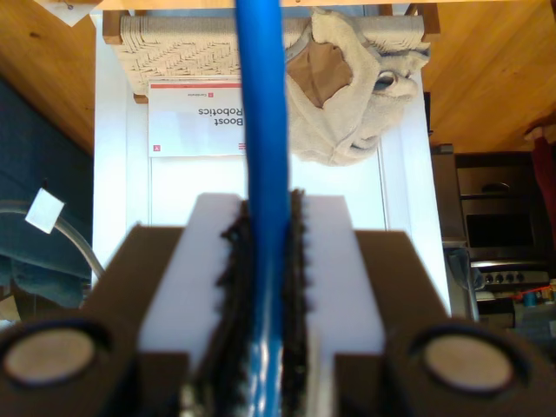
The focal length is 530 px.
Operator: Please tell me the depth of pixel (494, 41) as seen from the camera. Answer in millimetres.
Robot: Close to 2354 mm.
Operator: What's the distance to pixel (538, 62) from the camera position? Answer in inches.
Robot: Around 100.5 in.
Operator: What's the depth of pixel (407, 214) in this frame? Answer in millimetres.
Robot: That's 1784 mm.
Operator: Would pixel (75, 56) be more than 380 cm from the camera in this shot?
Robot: no
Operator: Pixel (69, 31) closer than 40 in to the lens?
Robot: no
